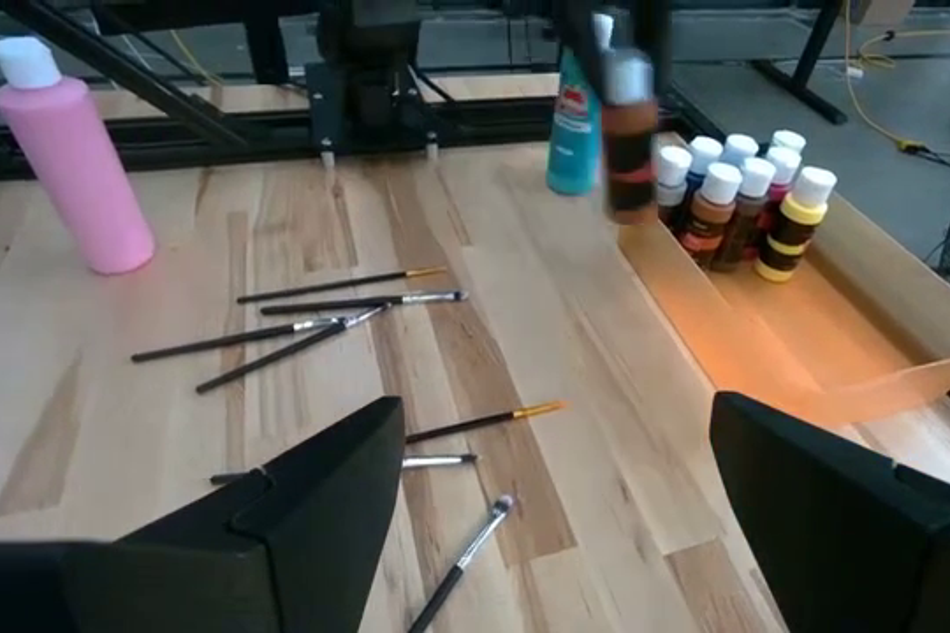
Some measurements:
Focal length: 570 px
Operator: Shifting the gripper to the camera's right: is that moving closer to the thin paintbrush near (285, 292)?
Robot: no
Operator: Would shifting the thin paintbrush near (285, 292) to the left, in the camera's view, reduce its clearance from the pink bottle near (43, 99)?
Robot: yes
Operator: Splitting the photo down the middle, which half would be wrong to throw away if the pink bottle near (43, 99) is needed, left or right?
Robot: left
